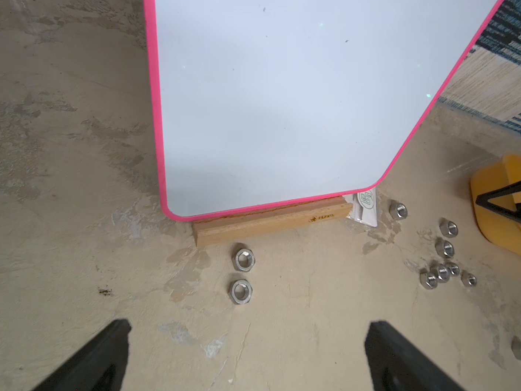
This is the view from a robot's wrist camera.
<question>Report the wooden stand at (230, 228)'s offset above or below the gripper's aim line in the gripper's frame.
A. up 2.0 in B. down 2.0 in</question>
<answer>B</answer>
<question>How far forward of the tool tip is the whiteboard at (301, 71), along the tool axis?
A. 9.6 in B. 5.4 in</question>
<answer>B</answer>
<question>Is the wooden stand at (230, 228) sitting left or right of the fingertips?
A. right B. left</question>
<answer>B</answer>
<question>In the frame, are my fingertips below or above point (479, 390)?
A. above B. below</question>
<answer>A</answer>
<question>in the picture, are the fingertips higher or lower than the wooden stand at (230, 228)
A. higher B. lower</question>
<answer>B</answer>
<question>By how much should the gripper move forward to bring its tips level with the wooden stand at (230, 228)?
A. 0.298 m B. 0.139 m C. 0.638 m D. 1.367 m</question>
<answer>B</answer>
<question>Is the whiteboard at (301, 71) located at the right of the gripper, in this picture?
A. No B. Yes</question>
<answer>B</answer>
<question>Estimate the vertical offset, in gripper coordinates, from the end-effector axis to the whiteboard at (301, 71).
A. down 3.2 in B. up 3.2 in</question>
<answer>B</answer>
